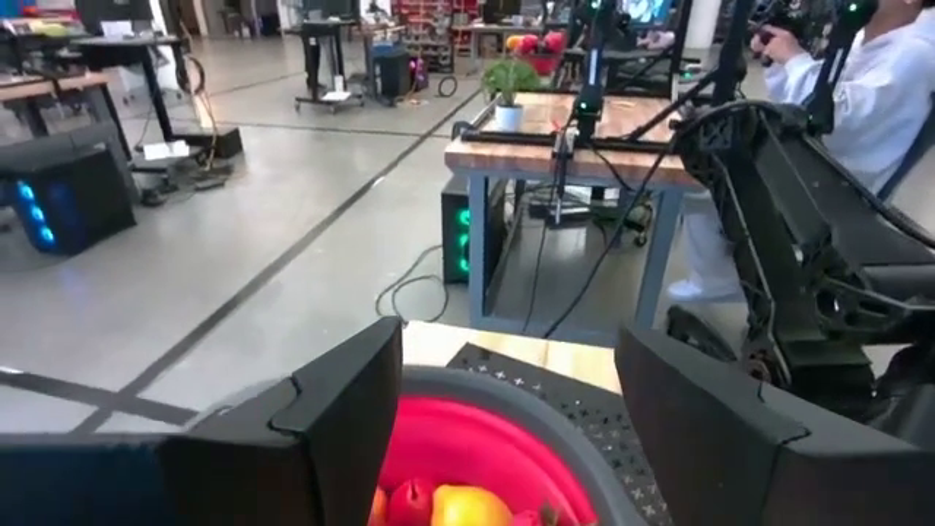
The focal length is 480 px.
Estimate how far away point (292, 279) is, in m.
2.37
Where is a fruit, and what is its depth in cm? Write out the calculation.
Position in the image: (465, 504)
Edge pixels: (433, 505), (506, 505)
Span in pixels = 506 - 433 = 73 px
Physical span ~ 3.7 cm
Distance = focal length * physical span / span in pixels = 480 * 3.7 / 73 = 24.3 cm
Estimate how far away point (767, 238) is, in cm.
42.3
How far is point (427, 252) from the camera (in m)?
2.60
